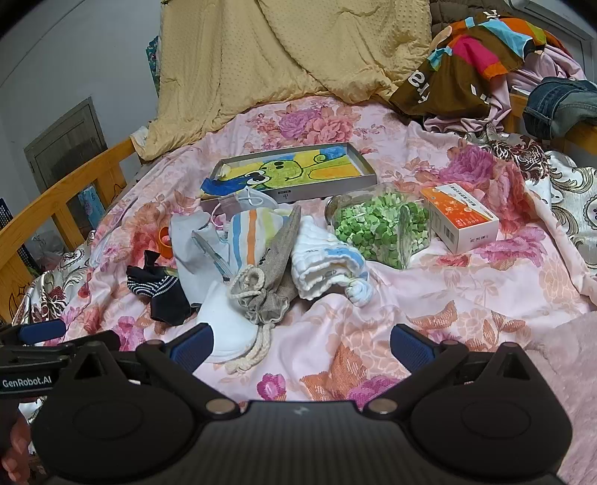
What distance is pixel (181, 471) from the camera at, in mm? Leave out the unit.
34
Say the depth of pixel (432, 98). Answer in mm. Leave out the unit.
595
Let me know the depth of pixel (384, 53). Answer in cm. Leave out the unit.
78.0
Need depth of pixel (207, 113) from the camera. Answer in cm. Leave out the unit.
87.5
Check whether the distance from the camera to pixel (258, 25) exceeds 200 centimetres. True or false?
False
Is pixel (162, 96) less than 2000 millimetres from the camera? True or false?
True
